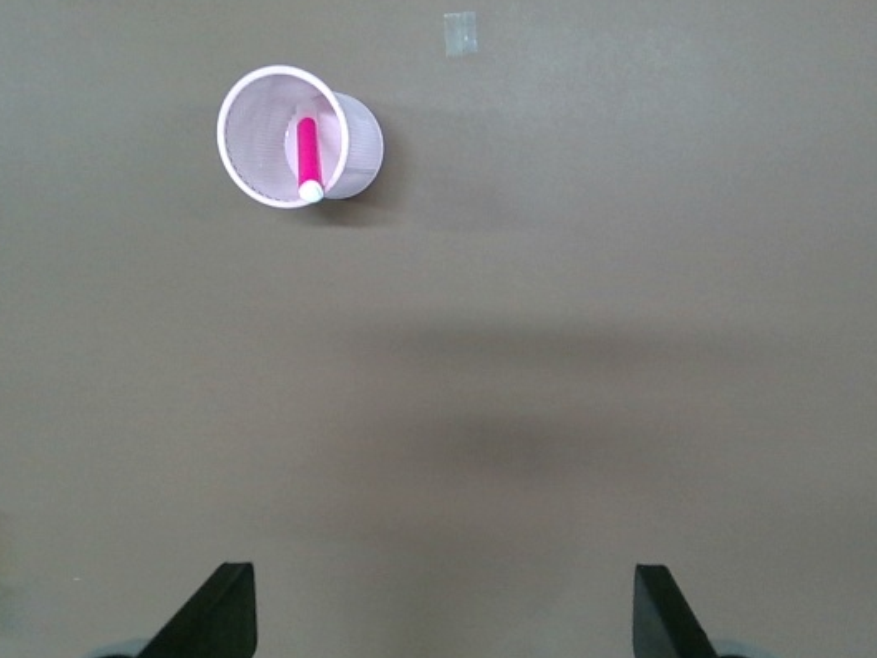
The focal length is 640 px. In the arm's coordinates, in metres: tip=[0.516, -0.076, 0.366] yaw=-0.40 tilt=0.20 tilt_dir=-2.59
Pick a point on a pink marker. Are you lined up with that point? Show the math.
Pink marker: pixel (310, 188)
Going straight down, the gripper lands at: (529, 297)
Offset right in the picture ≈ -0.133 m
Offset up in the picture ≈ 0.094 m
Picture right, in the arm's axes = (cos(yaw), sin(yaw)) = (cos(-0.40), sin(-0.40)) = (0.921, -0.389)
Picture up, in the arm's axes = (-sin(yaw), cos(yaw)) = (0.389, 0.921)
Move = offset right × picture right + offset up × picture up = -0.133 × (0.921, -0.389) + 0.094 × (0.389, 0.921) = (-0.086, 0.138) m
Goal = tip + move = (0.516, -0.076) + (-0.086, 0.138) = (0.430, 0.062) m
Length of the move = √((-0.086)² + 0.138²) = 0.163 m
Lined up (within 0.02 m)? 0.163 ≥ 0.02, so no
